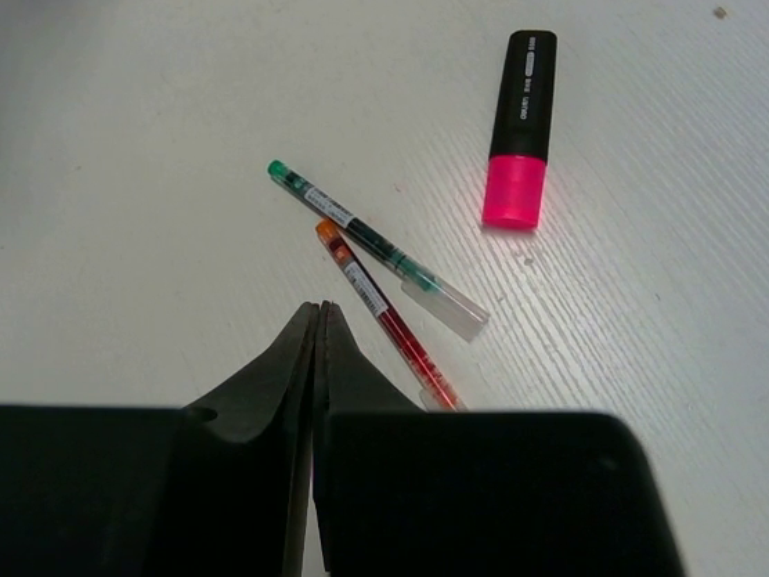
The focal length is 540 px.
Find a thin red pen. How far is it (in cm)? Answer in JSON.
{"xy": [368, 291], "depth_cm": 27.2}
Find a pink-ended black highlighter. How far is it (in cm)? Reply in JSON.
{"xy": [519, 144], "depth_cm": 25.8}
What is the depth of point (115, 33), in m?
0.361
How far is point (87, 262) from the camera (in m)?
0.322
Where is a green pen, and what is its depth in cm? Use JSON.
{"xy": [433, 294], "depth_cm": 26.6}
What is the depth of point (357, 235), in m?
0.279
